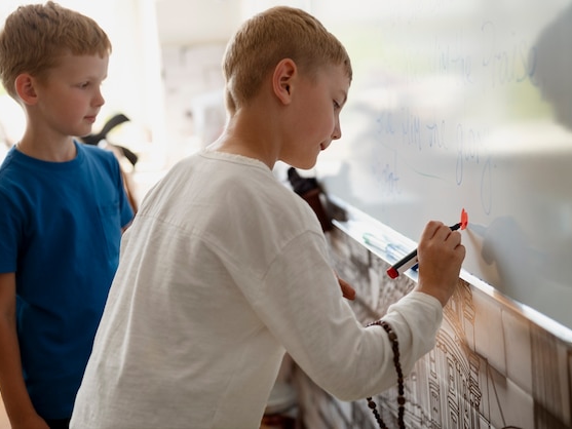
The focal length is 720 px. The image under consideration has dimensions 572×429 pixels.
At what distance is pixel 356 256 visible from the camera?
1.63 m

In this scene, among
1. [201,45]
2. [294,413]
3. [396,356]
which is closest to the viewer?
[396,356]

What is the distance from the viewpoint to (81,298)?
1279mm

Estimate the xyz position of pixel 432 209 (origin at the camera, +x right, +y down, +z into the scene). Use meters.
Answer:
(0.24, -0.01, 1.16)

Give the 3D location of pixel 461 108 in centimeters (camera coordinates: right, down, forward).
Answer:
(25, -15, 103)

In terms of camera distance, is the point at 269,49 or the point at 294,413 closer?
the point at 269,49

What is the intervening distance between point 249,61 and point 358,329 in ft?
1.21

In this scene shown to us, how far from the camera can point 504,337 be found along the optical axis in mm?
971

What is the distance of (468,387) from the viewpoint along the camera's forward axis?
1.12m

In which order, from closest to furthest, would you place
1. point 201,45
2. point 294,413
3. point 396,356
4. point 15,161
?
point 396,356, point 15,161, point 294,413, point 201,45

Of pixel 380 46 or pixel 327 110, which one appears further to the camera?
pixel 380 46

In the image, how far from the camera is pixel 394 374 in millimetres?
823

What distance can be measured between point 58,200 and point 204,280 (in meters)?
0.55

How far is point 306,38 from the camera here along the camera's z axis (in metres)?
0.90

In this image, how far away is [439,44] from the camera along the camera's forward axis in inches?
42.7

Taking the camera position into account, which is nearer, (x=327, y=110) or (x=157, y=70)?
(x=327, y=110)

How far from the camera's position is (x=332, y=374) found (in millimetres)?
772

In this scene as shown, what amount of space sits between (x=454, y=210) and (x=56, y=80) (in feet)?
2.37

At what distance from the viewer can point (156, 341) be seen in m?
0.82

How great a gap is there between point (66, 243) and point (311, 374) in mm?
638

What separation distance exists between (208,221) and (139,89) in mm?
2752

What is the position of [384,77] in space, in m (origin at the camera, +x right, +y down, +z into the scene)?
(0.18, -0.25, 1.33)

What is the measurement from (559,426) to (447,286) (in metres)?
0.21
